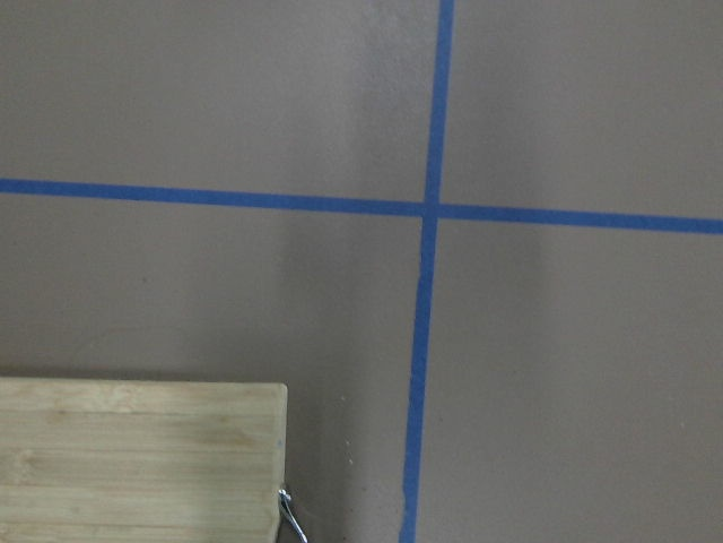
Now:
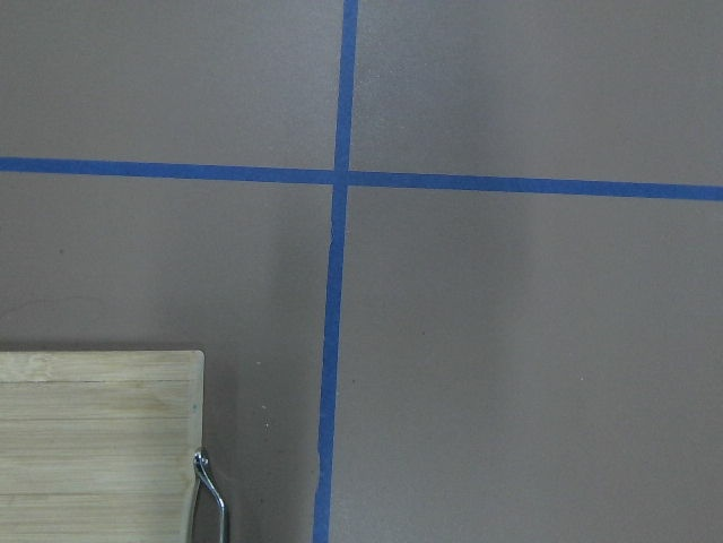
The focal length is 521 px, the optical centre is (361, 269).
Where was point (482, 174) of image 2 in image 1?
[577, 212]
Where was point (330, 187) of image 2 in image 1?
[419, 219]
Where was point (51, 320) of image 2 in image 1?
[134, 347]
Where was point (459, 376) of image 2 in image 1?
[548, 420]
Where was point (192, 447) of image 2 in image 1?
[276, 483]
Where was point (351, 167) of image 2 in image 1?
[442, 200]
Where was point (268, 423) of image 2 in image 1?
[351, 461]
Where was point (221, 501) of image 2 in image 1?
[305, 538]
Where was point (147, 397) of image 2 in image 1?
[233, 431]
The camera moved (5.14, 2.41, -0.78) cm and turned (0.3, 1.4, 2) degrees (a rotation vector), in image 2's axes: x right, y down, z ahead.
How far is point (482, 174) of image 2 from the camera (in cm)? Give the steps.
In image 1: (577, 212)
Lens distortion: small
Without the rotation = (577, 212) rotated by (-0.3, -1.4, -2) degrees = (560, 208)
Shift in x = 560 - 482 = 78 px
Pixels from centre = 560 - 361 = 199 px
Depth = (focal length · move right - pixels from centre · move ahead) / shift = (521 · 5.14 - 199 · (-0.78)) / 78 = (2677.94 - (-155.22)) / 78 = 2833.16 / 78 = 36.3 cm
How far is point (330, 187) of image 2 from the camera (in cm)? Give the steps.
In image 1: (419, 219)
Lens distortion: small
Without the rotation = (419, 219) rotated by (-0.3, -1.4, -2) degrees = (404, 220)
Shift in x = 404 - 330 = 74 px
Pixels from centre = 404 - 361 = 43 px
Depth = (focal length · move right - pixels from centre · move ahead) / shift = (521 · 5.14 - 43 · (-0.78)) / 74 = (2677.94 - (-33.54)) / 74 = 2711.48 / 74 = 36.6 cm
